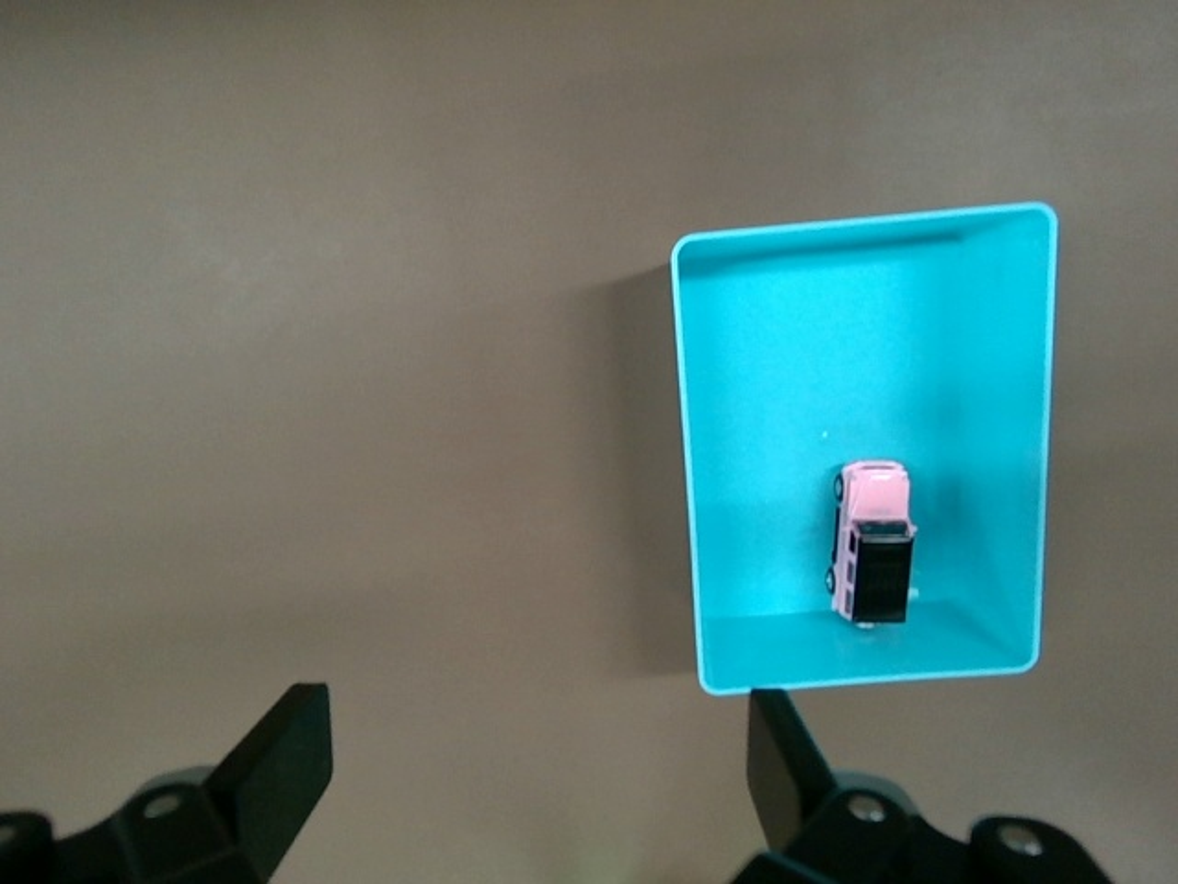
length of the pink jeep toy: 12.9 cm
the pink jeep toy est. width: 5.8 cm
